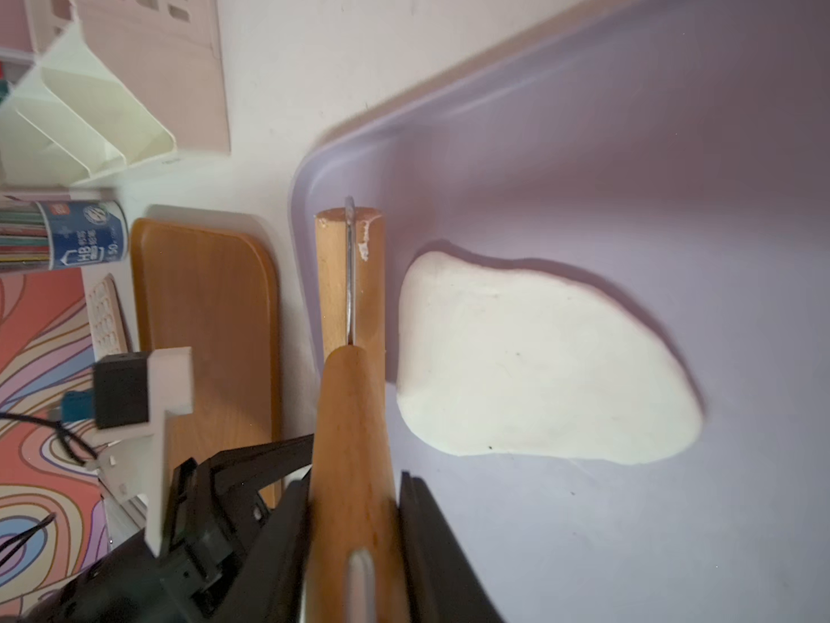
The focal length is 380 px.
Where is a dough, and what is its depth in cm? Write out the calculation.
Position in the image: (539, 367)
Edge pixels: (546, 456), (556, 275)
Size in the image = √((556 − 546)² + (456 − 275)²) = 181 px
True size ≈ 7.8 cm
Depth = focal length × true size ÷ size in the image = 380 × 7.8 ÷ 181 = 16.4 cm
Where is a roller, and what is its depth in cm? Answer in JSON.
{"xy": [333, 296], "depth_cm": 15.8}
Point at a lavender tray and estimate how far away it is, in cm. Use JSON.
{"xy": [716, 178], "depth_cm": 12.8}
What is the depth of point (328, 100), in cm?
22.4
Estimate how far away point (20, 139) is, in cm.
35.7
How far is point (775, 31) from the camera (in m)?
0.115
